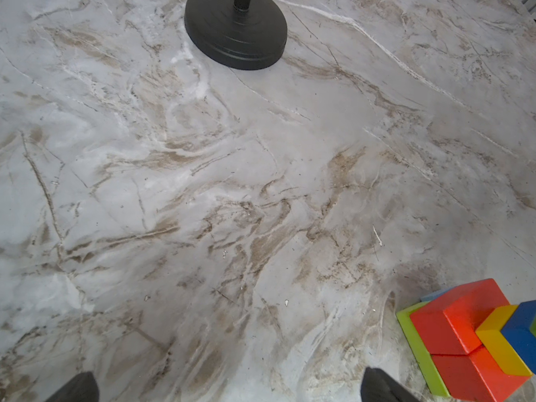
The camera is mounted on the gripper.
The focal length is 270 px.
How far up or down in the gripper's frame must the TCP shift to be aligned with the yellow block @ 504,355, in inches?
Move 2.0 in down.

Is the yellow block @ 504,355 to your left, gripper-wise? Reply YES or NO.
NO

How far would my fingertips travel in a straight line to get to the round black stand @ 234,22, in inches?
12.5 in, roughly.

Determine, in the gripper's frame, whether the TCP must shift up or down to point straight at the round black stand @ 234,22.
Move the gripper up.

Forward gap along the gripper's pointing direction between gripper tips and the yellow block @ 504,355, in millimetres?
Estimated 57 mm.

